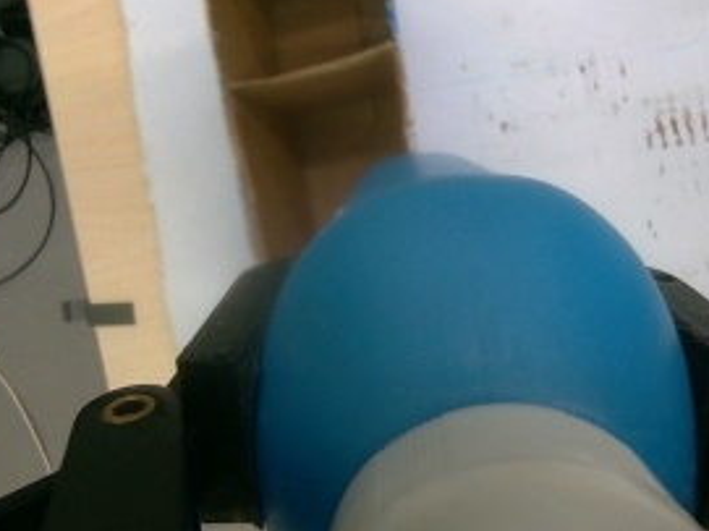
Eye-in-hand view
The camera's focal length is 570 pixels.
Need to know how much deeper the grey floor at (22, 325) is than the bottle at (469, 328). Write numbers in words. One hundred twenty-five centimetres.
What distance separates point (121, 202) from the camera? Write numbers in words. Fifty-three centimetres.
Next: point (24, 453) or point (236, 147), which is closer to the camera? Point (236, 147).
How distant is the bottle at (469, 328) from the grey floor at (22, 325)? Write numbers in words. One hundred forty-six centimetres.
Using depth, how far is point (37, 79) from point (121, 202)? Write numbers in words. Eighty-nine centimetres.
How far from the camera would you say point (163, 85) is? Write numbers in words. Fifty centimetres.
